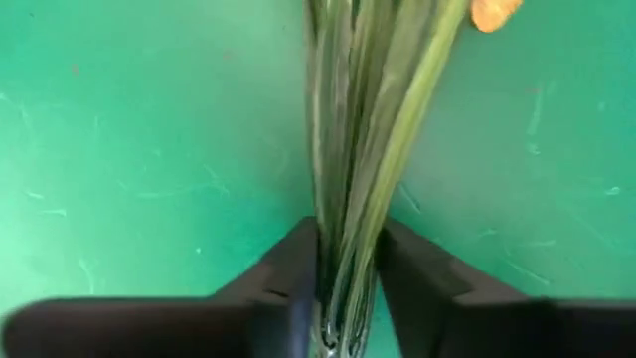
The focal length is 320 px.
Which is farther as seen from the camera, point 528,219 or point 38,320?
point 528,219

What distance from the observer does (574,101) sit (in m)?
0.098

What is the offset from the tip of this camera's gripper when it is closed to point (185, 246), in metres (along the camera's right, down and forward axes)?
(-0.057, 0.006, 0.004)

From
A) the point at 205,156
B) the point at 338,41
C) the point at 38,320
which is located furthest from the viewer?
the point at 205,156

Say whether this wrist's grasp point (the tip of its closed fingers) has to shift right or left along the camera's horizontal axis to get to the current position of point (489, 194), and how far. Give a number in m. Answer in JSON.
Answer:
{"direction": "right", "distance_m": 0.045}

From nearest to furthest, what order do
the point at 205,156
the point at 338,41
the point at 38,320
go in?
the point at 38,320, the point at 338,41, the point at 205,156

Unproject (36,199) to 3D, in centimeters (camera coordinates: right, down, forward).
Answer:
(-10.2, 0.8, 11.6)

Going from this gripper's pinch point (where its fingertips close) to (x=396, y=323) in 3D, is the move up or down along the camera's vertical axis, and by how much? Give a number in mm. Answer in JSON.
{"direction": "down", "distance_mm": 22}

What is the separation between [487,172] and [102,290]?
0.138 metres

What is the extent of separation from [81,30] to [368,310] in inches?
5.25

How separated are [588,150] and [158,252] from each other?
5.69 inches

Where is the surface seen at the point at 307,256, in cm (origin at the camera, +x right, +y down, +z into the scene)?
(-0.2, 1.8, 7.5)

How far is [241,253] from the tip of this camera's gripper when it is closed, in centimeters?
3.7

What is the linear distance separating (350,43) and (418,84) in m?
0.022

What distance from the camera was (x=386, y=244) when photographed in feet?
0.303

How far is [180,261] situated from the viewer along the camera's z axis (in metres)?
0.113

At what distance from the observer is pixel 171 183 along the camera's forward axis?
0.369 ft

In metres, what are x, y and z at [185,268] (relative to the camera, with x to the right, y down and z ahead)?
(-0.046, 0.032, 0.113)

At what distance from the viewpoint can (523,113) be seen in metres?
0.100

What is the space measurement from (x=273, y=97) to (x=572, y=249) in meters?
0.108

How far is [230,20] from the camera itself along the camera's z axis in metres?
0.106

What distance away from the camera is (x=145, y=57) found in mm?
109

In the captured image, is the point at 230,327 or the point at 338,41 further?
the point at 338,41

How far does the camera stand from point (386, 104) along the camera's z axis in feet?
0.294

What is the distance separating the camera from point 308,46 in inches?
3.90

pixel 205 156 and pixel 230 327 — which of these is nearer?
pixel 230 327

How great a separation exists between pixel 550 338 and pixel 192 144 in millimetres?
105
